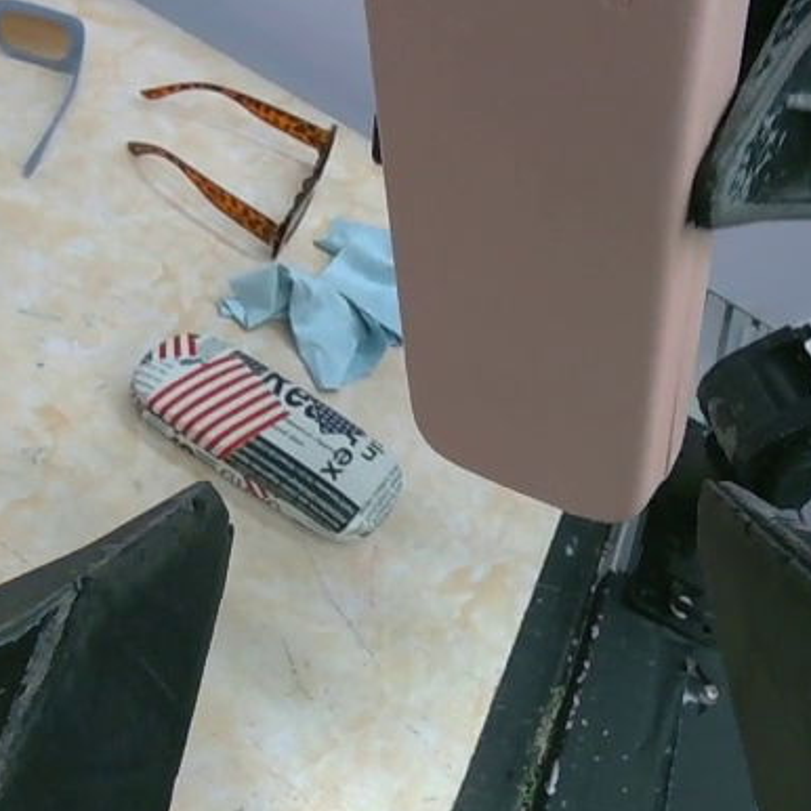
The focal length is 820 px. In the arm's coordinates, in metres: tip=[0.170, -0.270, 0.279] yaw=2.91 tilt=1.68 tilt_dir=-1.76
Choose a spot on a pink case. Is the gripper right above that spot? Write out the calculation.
Pink case: at (557, 34)
Where the gripper would land: below the picture
Gap right in the picture ≈ -0.009 m
Gap up in the picture ≈ 0.046 m
Picture right, in the arm's axes = (cos(yaw), sin(yaw)) = (cos(2.91), sin(2.91)) = (-0.973, 0.230)
Picture up, in the arm's axes = (-sin(yaw), cos(yaw)) = (-0.230, -0.973)
Move = gap right · picture right + gap up · picture up = -0.009 · (-0.973, 0.230) + 0.046 · (-0.230, -0.973) = (-0.002, -0.047) m
Goal = tip + move = (0.170, -0.270) + (-0.002, -0.047) = (0.168, -0.317) m
Length of the move = √((-0.002)² + (-0.047)²) = 0.047 m
Lined up (within 0.02 m)? 0.047 ≥ 0.02, so no
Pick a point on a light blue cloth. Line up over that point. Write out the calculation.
Light blue cloth: at (343, 312)
Where the gripper would land: below the picture
Gap right in the picture ≈ -0.005 m
Gap up in the picture ≈ 0.349 m
Picture right, in the arm's axes = (cos(yaw), sin(yaw)) = (cos(2.91), sin(2.91)) = (-0.973, 0.230)
Picture up, in the arm's axes = (-sin(yaw), cos(yaw)) = (-0.230, -0.973)
Move = gap right · picture right + gap up · picture up = -0.005 · (-0.973, 0.230) + 0.349 · (-0.230, -0.973) = (-0.075, -0.341) m
Goal = tip + move = (0.170, -0.270) + (-0.075, -0.341) = (0.095, -0.611) m
Length of the move = √((-0.075)² + (-0.341)²) = 0.349 m
Lined up before moving (within 0.02 m)? 0.349 ≥ 0.02, so no
